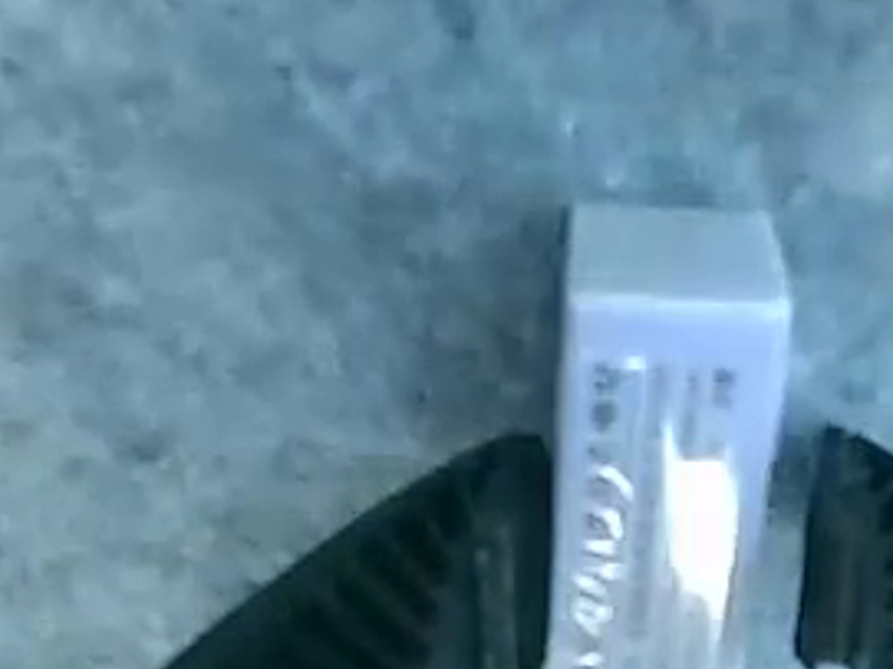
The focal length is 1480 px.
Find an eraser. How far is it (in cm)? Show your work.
Location: (667, 594)
Edge pixels: (552, 564), (749, 576)
Apparent size = √((749 − 552)² + (576 − 564)²) = 197 px
Real size ≈ 1.3 cm
Distance from the camera = focal length × real size / apparent size = 1480 × 1.3 / 197 = 9.8 cm
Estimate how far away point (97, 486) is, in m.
0.123
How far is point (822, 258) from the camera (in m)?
0.113
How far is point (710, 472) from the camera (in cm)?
9.7
